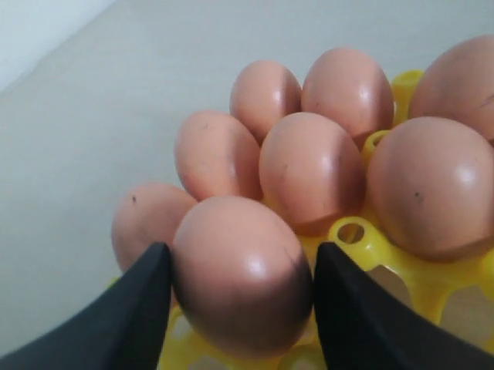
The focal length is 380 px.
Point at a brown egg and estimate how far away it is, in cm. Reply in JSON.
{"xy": [242, 277], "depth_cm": 9.7}
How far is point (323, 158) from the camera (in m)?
0.141
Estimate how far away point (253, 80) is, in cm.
19.8
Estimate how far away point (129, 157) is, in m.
0.328
